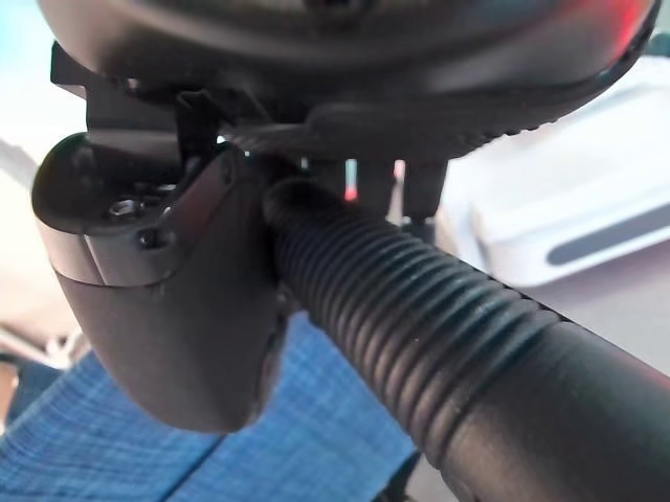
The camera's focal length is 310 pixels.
[request] the depth at the spot at (190, 377)? No need to be exact.
[reply] 7 cm
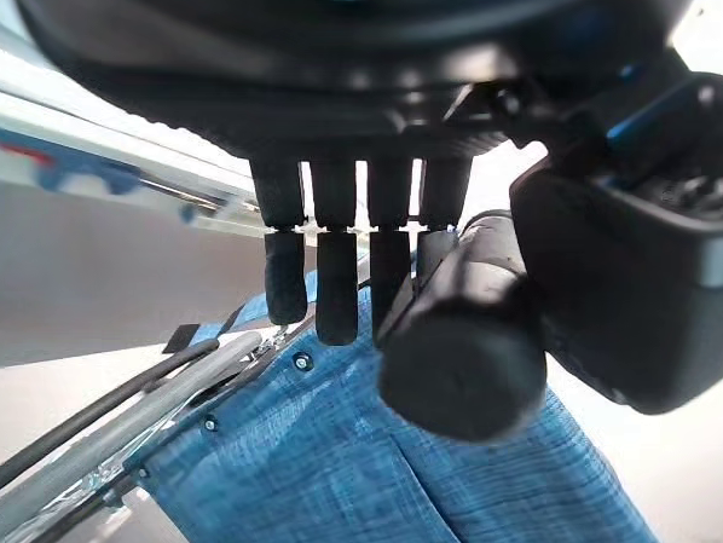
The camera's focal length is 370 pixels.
[request] the depth at the spot at (608, 359)? No need to be exact.
[reply] 7 cm
